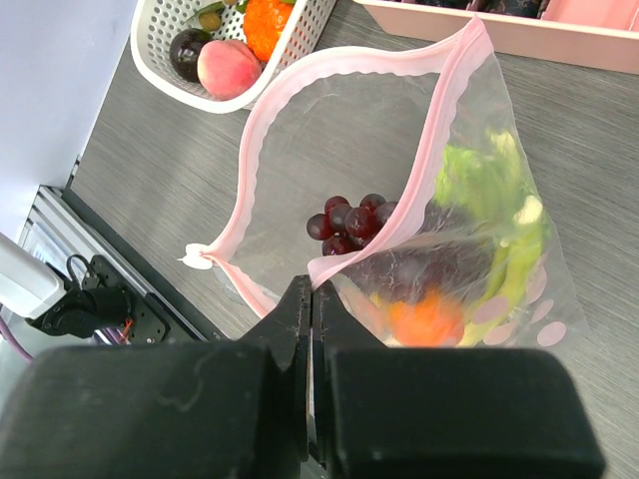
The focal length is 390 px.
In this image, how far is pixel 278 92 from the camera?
0.21 meters

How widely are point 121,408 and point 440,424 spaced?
26mm

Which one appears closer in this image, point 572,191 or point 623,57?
point 623,57

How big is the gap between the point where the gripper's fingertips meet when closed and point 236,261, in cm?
6.9

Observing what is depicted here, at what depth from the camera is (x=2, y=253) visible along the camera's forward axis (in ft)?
1.39

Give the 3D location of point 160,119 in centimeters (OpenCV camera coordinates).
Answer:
(-24.5, -18.3, 59.1)

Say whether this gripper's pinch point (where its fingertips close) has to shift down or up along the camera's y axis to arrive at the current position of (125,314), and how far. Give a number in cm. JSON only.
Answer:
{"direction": "down", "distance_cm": 9.7}

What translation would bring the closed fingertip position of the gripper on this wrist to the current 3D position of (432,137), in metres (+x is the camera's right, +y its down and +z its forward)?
(0.043, -0.055, -0.009)

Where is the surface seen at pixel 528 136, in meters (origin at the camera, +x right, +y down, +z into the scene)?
(0.201, -0.099, 0.375)

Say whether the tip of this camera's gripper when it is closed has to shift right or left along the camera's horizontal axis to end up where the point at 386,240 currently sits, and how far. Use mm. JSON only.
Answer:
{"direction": "right", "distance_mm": 25}

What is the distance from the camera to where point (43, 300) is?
0.47 meters

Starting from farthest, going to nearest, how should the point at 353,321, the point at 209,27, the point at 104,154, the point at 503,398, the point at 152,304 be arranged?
the point at 104,154, the point at 152,304, the point at 209,27, the point at 353,321, the point at 503,398

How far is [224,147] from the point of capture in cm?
53.6

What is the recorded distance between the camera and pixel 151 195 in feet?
1.96

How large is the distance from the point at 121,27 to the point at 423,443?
2.730 ft

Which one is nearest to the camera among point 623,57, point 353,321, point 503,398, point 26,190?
point 503,398

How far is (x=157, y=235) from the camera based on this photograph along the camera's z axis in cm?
59.0

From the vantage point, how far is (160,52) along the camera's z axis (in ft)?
1.68

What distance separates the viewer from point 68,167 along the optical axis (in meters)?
0.74

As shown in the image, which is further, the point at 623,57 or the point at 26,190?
the point at 26,190

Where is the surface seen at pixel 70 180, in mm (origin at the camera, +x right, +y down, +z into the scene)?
(-462, -109, 714)

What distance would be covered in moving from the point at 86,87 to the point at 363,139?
21.68 inches

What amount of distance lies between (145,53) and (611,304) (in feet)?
1.92

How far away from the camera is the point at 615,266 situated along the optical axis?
34.3 cm

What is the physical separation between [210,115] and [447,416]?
57.5cm

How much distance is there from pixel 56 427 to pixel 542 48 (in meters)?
0.42

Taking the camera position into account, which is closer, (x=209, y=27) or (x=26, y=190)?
(x=209, y=27)
